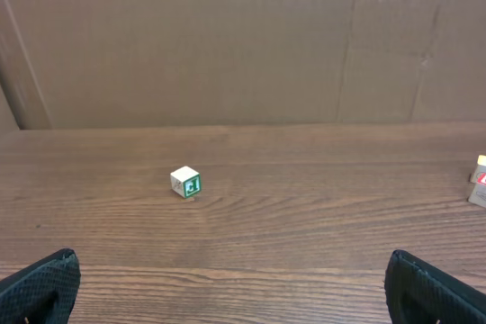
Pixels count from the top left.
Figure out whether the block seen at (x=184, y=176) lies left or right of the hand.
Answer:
left
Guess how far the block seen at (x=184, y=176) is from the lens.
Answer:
around 0.395m
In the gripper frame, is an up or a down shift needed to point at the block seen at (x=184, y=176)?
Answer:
down
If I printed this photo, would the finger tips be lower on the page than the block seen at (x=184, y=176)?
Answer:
yes
